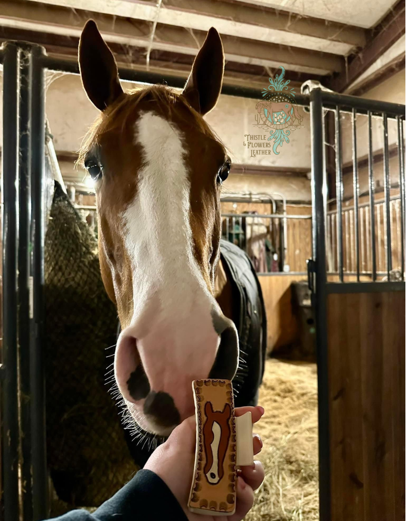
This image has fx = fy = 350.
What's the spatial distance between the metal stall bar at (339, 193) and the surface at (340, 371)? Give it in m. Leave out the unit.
0.60
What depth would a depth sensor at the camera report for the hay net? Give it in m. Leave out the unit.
1.19
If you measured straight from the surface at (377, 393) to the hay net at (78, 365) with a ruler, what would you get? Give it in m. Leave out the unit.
1.05
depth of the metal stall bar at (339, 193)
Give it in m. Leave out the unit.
1.16
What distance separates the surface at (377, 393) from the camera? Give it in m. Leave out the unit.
1.22
